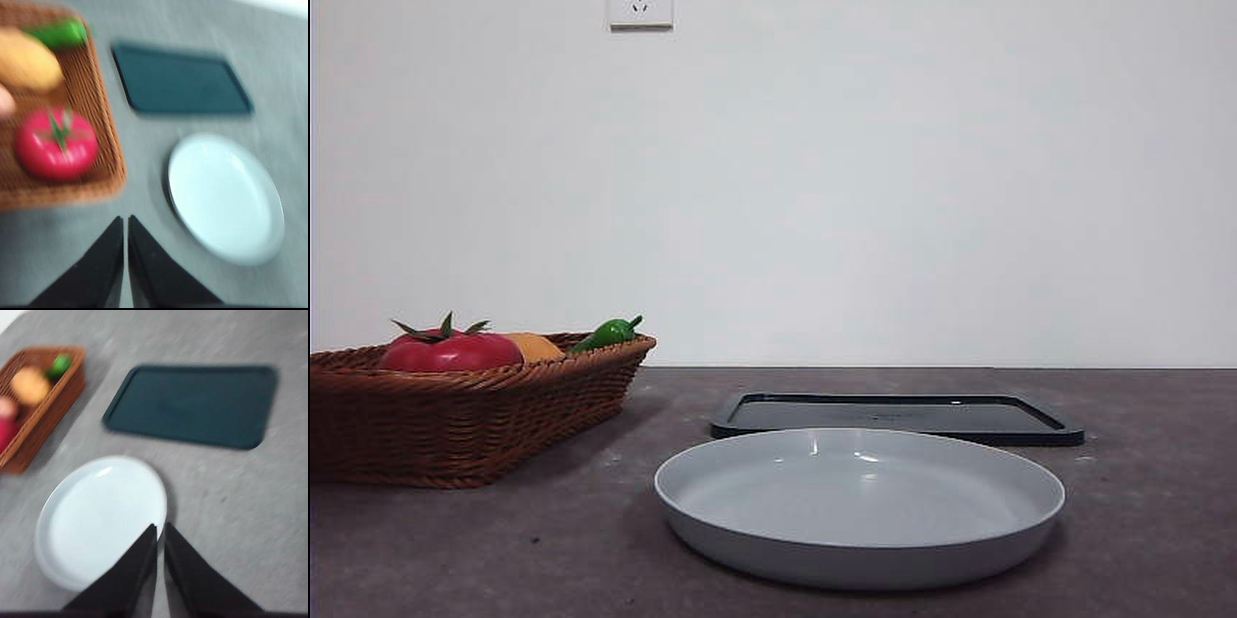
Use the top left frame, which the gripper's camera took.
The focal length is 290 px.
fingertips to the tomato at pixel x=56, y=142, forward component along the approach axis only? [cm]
15.9 cm.
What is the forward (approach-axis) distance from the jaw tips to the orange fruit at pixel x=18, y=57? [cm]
24.0 cm.
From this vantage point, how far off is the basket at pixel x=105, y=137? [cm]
32.7 cm.
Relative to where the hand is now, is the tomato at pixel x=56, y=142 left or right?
Left.
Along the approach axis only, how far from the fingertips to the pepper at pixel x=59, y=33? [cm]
30.2 cm.
